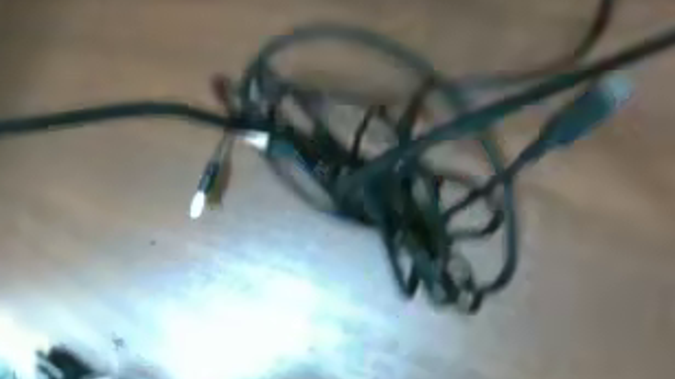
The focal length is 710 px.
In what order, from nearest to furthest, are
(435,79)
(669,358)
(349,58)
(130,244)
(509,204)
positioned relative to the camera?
(669,358) → (509,204) → (435,79) → (349,58) → (130,244)

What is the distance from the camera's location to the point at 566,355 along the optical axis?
1.034 ft

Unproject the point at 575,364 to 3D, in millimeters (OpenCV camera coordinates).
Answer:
(103, 77, 312)

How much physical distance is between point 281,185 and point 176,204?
4.46 inches

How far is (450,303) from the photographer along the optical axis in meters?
0.356

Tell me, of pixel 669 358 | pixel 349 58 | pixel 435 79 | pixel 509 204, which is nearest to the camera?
pixel 669 358

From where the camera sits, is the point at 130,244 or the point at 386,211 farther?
the point at 130,244

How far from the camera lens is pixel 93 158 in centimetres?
60.0

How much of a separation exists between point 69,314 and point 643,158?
1.687ft

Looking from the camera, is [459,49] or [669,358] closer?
[669,358]

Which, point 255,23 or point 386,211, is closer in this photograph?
point 386,211

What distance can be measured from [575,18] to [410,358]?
0.181 metres

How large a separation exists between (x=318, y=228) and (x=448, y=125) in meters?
0.107

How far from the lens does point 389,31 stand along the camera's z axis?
0.386 metres

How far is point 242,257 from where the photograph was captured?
46.4 cm

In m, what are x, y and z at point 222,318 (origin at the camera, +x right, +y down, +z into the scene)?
(-0.079, 0.089, 0.479)

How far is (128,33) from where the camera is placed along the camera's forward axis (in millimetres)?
560

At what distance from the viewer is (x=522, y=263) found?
1.083 ft

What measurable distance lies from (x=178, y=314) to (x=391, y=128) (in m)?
0.231

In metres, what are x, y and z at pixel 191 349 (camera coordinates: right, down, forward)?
(-0.106, 0.116, 0.503)

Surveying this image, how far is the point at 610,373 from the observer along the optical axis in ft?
0.989

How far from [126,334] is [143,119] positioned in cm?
17.5

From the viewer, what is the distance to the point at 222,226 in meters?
0.479
